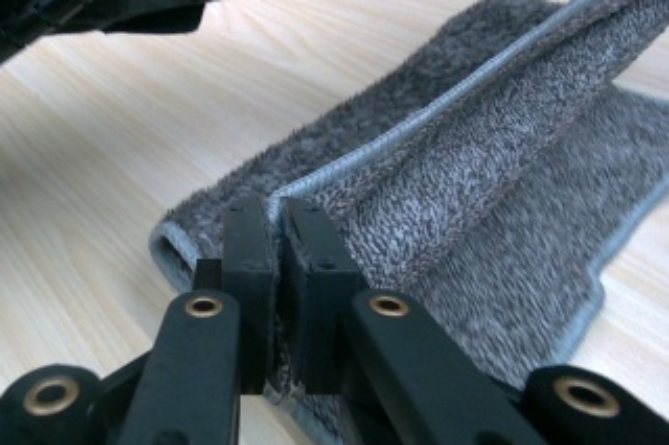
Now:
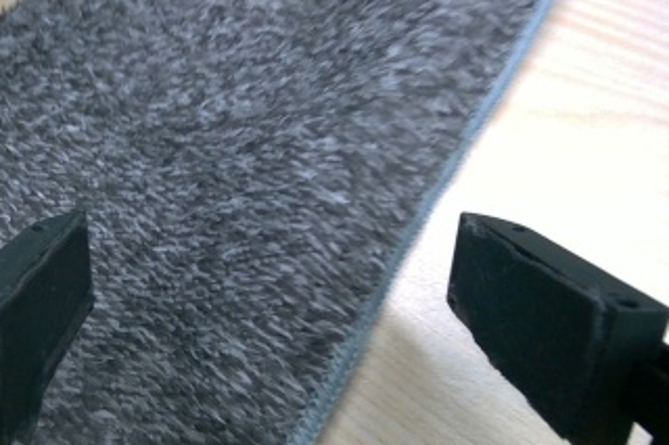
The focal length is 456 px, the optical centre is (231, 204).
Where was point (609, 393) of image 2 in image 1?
on the gripper
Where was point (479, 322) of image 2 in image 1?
on the gripper
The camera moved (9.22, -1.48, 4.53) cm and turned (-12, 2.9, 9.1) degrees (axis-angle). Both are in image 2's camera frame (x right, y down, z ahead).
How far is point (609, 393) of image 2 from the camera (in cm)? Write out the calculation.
Same point in image 1: it moves with the camera, so can't triangulate
Estimated depth ~ 6.1 cm
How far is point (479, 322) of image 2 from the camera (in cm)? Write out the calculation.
Same point in image 1: it moves with the camera, so can't triangulate
Estimated depth ~ 8.3 cm
